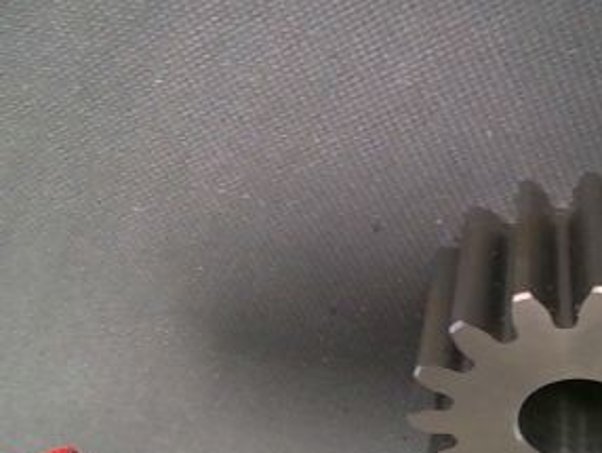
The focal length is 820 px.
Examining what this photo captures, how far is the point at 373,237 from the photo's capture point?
0.117 m

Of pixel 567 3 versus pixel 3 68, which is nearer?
pixel 567 3

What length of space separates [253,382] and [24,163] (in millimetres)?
49

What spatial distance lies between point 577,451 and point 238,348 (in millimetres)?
58

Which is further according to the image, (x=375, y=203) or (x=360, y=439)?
(x=360, y=439)

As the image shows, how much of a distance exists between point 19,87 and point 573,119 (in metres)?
0.074

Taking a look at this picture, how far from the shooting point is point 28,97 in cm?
11.7

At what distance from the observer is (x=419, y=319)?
12.3 centimetres

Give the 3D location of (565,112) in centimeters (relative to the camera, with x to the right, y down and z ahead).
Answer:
(3.3, -1.4, 10.0)

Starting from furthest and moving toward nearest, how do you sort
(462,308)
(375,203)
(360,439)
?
(360,439)
(375,203)
(462,308)

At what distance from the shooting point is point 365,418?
0.137 metres

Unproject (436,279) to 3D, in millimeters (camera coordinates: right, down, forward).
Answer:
(18, 7, 108)

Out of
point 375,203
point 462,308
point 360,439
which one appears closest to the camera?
point 462,308

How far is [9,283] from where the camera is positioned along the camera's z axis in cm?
13.8

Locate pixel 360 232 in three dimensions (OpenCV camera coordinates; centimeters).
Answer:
(0.9, 0.1, 11.7)

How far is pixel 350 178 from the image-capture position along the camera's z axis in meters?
0.112

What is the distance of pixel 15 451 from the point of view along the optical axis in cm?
16.3

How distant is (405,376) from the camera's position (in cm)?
13.0

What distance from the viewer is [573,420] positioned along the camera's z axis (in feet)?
0.334

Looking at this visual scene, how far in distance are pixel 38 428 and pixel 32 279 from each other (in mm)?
37

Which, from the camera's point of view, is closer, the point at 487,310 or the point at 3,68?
the point at 487,310
